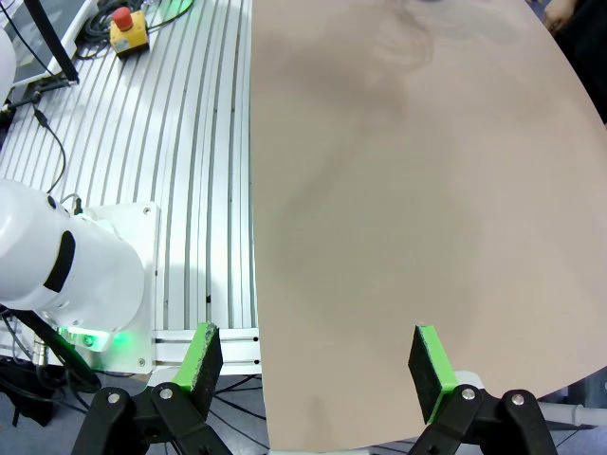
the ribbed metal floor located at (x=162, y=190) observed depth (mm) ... 488
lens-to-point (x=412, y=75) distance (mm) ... 397
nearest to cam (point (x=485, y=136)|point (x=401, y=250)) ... point (x=401, y=250)
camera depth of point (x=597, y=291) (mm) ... 313
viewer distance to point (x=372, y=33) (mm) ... 422
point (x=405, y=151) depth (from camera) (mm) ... 357
